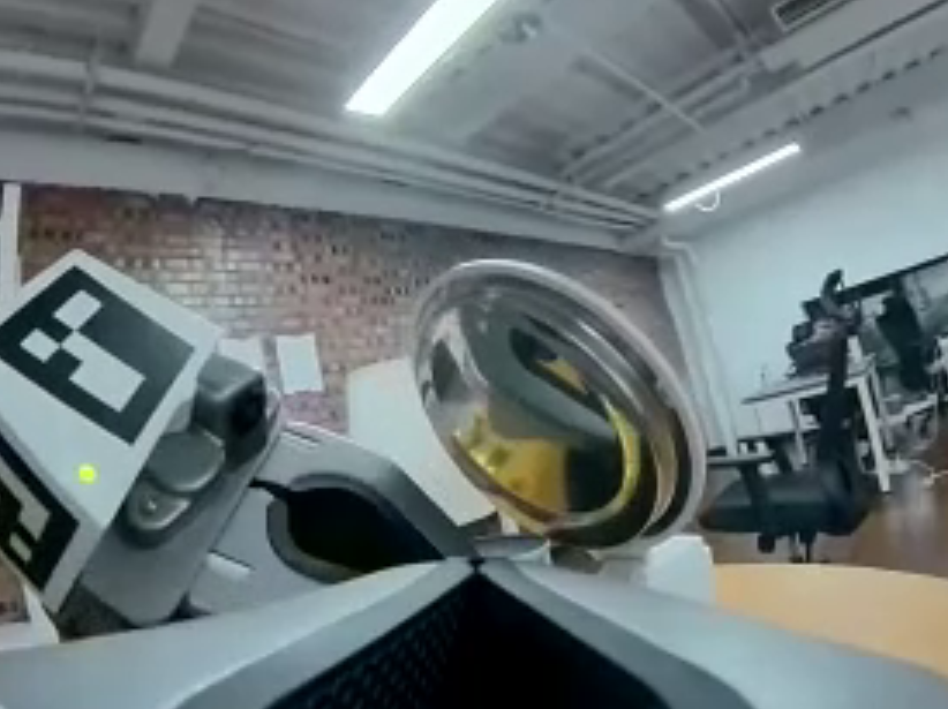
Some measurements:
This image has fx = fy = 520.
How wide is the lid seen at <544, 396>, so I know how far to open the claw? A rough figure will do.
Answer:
13 cm.
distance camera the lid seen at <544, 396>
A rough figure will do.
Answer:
18 cm.
